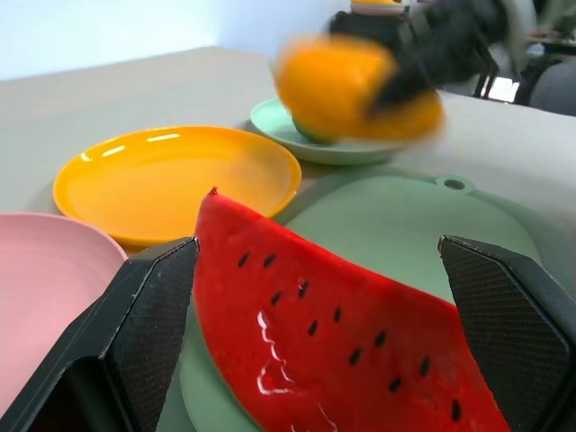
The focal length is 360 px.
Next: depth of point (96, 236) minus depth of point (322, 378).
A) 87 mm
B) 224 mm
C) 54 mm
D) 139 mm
A) 87 mm
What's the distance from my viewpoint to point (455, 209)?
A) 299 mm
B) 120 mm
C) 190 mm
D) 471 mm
A) 299 mm
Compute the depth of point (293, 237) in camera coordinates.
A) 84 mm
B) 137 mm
B) 137 mm
